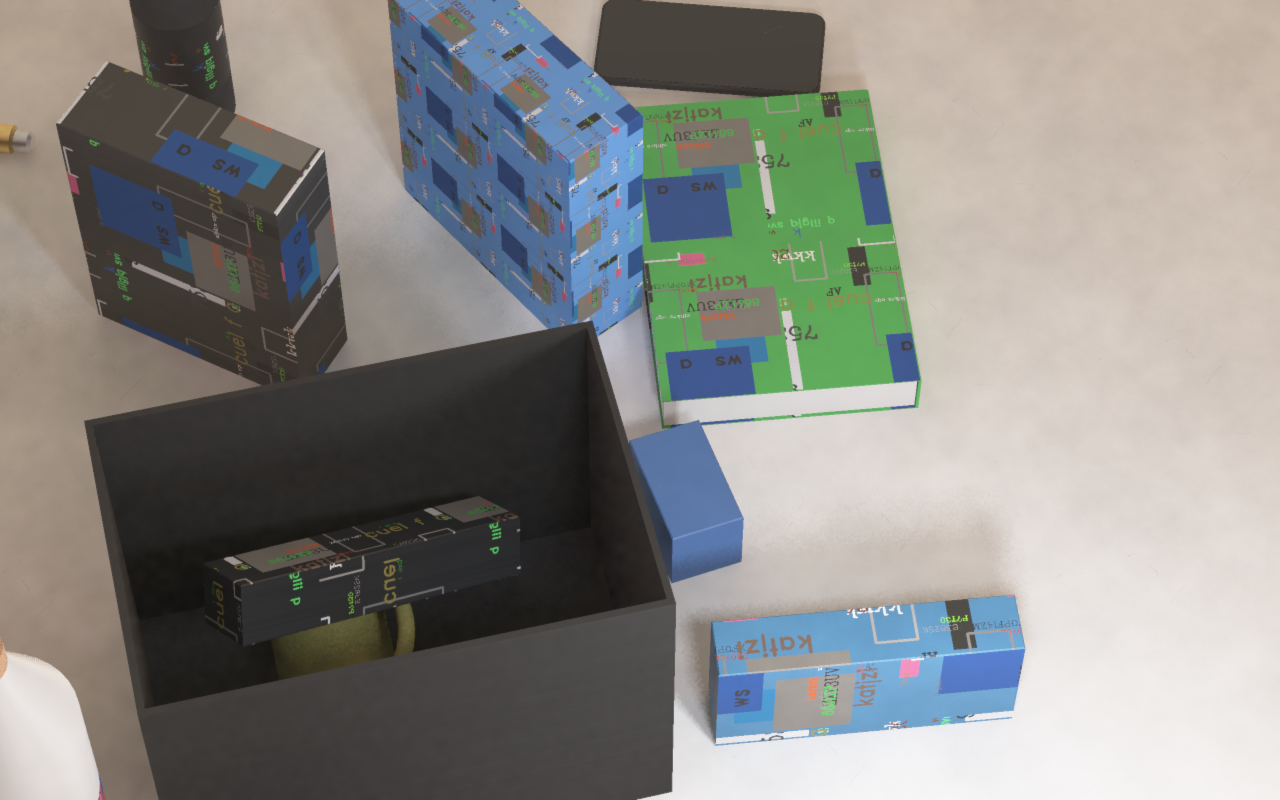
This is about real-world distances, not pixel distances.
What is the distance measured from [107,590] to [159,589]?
55mm

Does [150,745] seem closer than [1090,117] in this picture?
Yes

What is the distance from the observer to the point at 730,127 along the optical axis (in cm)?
225.5

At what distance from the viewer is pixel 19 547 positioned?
2096mm

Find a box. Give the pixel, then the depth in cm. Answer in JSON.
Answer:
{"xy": [522, 156], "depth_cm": 206.9}

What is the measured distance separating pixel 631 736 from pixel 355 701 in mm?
190

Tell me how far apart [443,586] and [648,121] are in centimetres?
44.5

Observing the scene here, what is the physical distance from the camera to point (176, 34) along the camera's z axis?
219.7 centimetres

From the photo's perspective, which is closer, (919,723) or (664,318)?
(919,723)

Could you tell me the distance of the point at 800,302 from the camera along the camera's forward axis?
2.169m

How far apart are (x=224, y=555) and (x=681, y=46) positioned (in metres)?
0.540

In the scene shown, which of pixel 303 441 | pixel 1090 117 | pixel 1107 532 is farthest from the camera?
pixel 1090 117

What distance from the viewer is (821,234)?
7.224 ft

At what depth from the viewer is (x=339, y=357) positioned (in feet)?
7.159

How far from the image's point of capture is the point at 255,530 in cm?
201.2

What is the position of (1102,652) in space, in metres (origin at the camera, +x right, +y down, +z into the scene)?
(0.289, 0.158, 2.054)

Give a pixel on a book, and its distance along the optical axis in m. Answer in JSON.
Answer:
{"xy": [772, 261], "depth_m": 2.189}

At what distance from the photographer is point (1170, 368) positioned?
7.146 feet

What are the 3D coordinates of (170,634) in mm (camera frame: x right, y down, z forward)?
(-294, 147, 2056)
